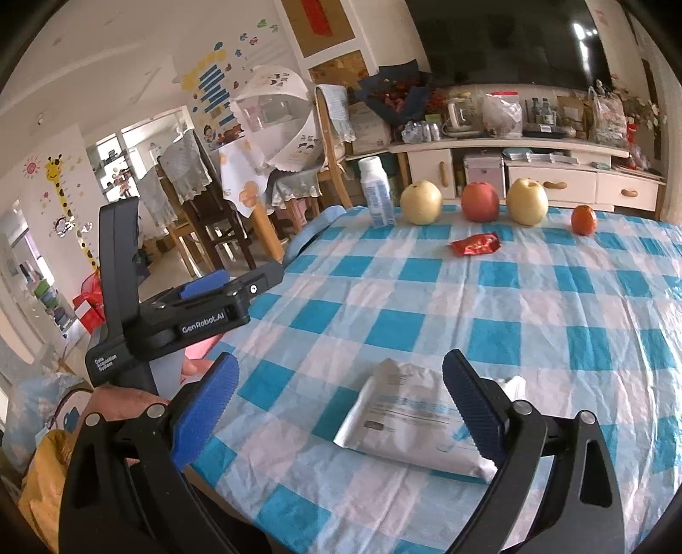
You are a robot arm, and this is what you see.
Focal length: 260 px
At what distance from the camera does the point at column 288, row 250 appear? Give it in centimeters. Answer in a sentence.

The estimated depth of the point at column 288, row 250 from the camera is 52.7 cm.

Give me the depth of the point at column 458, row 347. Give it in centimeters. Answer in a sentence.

The distance between the camera and the point at column 458, row 347 comes out to 23.8 cm.

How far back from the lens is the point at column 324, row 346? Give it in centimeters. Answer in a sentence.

The distance between the camera and the point at column 324, row 346 comes out to 29.4 cm.

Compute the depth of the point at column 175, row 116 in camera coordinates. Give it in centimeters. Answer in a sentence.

The point at column 175, row 116 has a depth from the camera of 329.8 cm.

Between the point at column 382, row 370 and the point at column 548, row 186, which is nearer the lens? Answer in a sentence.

In this photo, of the point at column 548, row 186 and the point at column 382, row 370, the one closer to the camera is the point at column 382, row 370.

